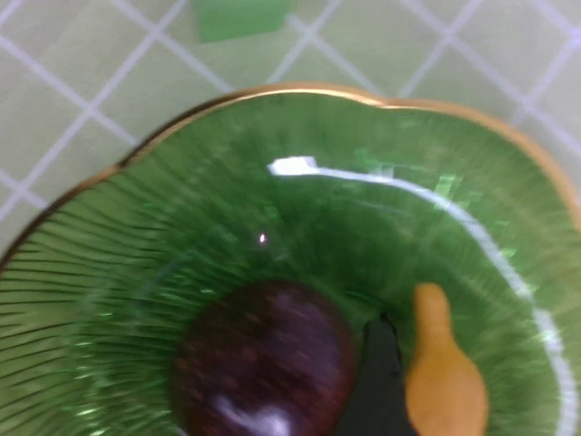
Give me the depth of point (241, 167). Approx. 206 millimeters.
Depth reading at point (55, 352)? Approx. 197 millimeters.
What's the camera's distance to point (231, 42)? Approx. 231 millimeters.
Tell me if point (149, 293) is nearer to the camera than 500 millimeters. Yes.
